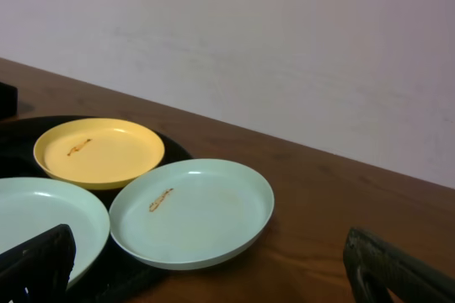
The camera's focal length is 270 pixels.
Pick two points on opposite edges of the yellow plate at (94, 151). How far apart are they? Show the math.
Actual size ≈ 17.9 cm
Edge pixels: (34, 153), (163, 153)
Apparent size = 163 - 34 = 129 px
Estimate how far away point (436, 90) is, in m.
0.497
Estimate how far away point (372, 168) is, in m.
0.558
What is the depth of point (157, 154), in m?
0.427
